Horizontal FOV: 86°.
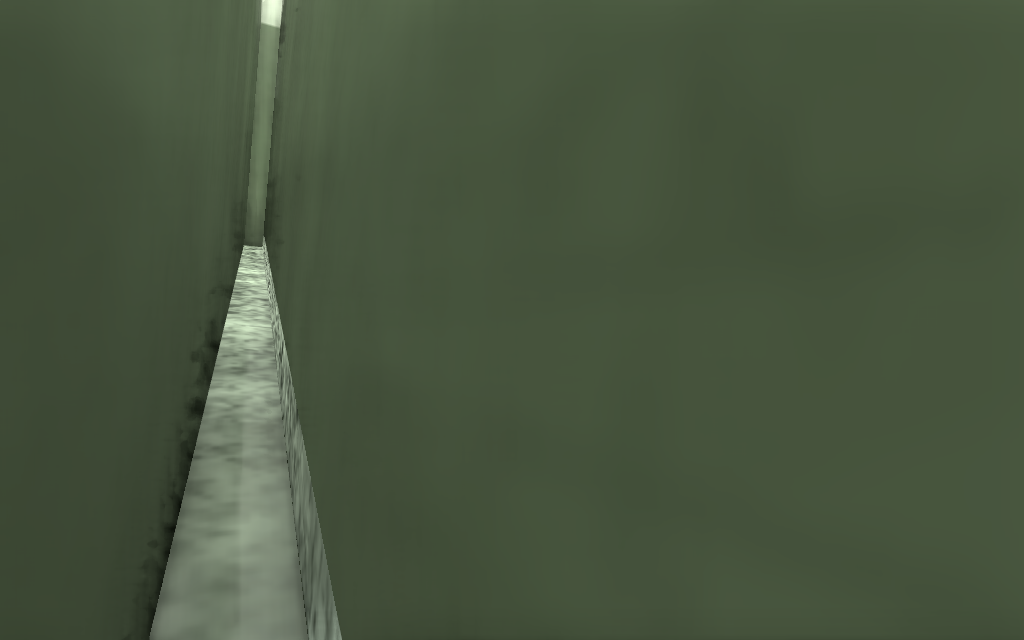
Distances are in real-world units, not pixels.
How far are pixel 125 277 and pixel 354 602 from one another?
17.6 centimetres

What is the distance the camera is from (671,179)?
0.272 ft

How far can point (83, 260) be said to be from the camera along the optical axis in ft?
0.53

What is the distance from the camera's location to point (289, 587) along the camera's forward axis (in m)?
0.45

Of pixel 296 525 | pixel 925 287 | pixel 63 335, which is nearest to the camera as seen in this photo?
pixel 925 287

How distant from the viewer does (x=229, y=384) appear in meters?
0.89

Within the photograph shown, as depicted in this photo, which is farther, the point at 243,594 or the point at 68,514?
the point at 243,594

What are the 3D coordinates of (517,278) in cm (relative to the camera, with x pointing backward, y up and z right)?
(-12.8, 1.0, 0.1)

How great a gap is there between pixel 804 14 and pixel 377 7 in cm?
31.7

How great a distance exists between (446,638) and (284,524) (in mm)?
441

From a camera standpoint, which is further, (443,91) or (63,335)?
(443,91)

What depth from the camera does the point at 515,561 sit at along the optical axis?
0.12m

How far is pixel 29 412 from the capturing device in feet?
0.42

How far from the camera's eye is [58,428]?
151 millimetres

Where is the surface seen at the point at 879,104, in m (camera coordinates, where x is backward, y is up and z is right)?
(-0.056, 0.022, 0.037)

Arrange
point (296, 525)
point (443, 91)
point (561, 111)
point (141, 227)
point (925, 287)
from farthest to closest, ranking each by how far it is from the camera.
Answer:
point (296, 525), point (141, 227), point (443, 91), point (561, 111), point (925, 287)

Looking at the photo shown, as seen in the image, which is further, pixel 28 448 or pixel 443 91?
pixel 443 91

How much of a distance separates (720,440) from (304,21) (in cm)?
114.2

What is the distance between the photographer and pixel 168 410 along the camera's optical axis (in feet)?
1.26

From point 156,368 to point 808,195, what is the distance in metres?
0.35

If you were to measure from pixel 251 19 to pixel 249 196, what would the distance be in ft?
6.45

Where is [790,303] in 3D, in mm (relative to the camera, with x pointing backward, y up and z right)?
(-63, 2, 32)

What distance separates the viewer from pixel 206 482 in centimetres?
58.4
